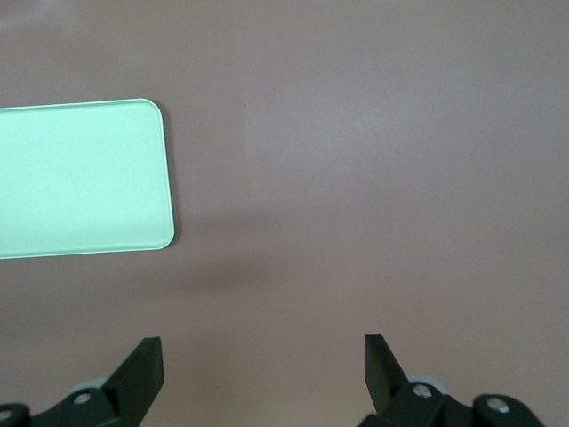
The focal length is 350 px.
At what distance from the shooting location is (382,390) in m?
0.121

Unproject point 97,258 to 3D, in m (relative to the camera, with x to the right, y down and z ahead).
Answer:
(-0.354, 0.081, 0.638)

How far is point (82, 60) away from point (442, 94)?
0.623m

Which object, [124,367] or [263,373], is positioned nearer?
[124,367]

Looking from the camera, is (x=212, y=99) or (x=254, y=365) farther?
(x=254, y=365)

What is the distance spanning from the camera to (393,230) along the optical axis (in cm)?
62.3

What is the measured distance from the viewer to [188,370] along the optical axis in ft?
2.193

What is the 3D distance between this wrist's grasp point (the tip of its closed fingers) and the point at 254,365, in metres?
0.554

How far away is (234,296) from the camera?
646mm

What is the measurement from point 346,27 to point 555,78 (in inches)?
14.44

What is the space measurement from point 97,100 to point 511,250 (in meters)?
0.789

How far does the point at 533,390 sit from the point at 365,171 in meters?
0.542

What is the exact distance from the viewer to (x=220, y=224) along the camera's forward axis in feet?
2.056

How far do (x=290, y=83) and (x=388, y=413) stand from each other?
1.871 ft

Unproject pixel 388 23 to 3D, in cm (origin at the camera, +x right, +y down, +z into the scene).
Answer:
(17.2, -32.1, 57.3)

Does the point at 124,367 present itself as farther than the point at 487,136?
No

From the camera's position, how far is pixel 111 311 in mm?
653

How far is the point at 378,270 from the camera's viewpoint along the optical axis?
634 millimetres

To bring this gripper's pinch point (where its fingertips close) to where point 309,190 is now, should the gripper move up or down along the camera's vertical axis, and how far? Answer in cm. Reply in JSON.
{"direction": "up", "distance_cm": 10.3}

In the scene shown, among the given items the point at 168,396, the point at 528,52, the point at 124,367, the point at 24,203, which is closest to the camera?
the point at 124,367

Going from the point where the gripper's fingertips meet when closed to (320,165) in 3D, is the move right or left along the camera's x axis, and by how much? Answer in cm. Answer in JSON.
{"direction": "right", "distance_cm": 7.0}

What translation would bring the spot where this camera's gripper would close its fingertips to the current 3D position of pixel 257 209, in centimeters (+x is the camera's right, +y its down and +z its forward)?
(-4.2, -7.0, 45.8)

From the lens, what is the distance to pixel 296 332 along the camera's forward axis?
0.653 m

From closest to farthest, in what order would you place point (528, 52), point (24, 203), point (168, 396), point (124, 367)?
1. point (124, 367)
2. point (528, 52)
3. point (24, 203)
4. point (168, 396)

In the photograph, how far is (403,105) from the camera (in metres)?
0.591

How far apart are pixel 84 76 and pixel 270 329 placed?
563 mm

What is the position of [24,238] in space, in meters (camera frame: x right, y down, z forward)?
(-0.483, 0.044, 0.628)
